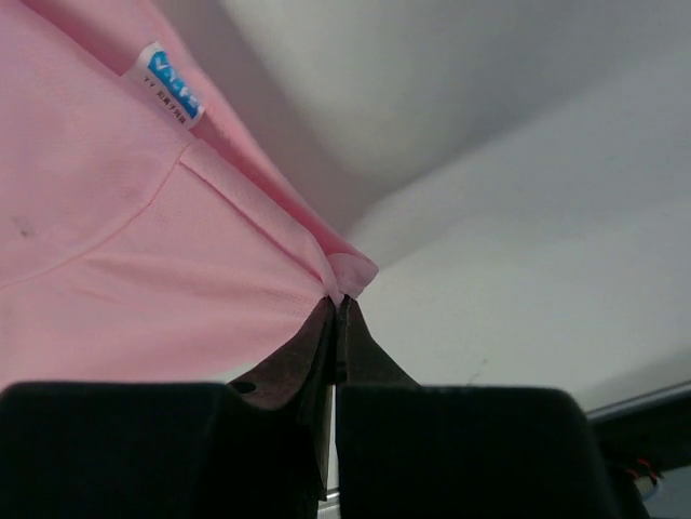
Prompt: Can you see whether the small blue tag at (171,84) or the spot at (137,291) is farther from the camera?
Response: spot at (137,291)

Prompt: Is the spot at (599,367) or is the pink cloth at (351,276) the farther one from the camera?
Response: spot at (599,367)

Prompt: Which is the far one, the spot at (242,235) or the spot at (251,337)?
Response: spot at (251,337)

